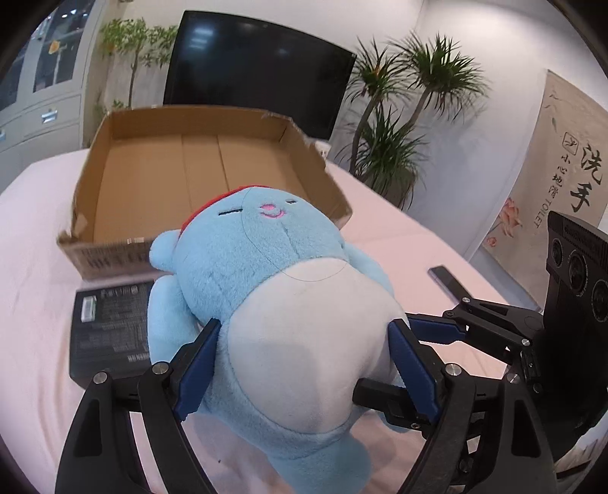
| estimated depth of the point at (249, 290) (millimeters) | 111 |
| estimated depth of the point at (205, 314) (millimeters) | 115 |
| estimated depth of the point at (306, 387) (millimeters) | 90 |
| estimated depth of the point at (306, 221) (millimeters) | 140 |
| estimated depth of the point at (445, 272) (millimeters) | 466 |
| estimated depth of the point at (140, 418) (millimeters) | 134 |
